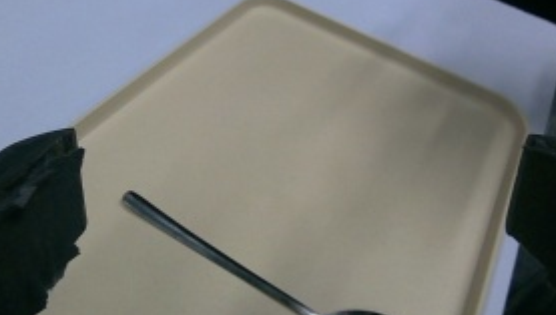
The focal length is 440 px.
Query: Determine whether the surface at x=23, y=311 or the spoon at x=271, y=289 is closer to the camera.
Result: surface at x=23, y=311
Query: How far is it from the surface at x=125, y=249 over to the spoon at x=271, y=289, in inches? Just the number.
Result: 3.4
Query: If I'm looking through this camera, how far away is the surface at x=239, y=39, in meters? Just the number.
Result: 0.381
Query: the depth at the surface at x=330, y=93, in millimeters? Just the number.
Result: 354
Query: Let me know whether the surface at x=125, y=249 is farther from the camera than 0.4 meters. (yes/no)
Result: No
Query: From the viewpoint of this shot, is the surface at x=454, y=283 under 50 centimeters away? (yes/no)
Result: Yes
